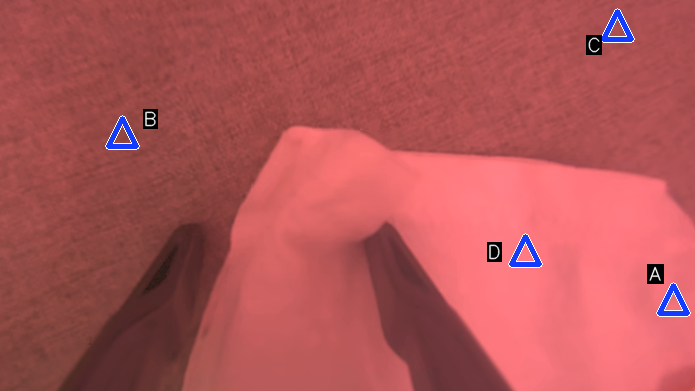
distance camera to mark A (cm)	11
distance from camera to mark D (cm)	11
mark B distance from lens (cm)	8
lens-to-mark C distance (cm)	11
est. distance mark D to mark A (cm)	5
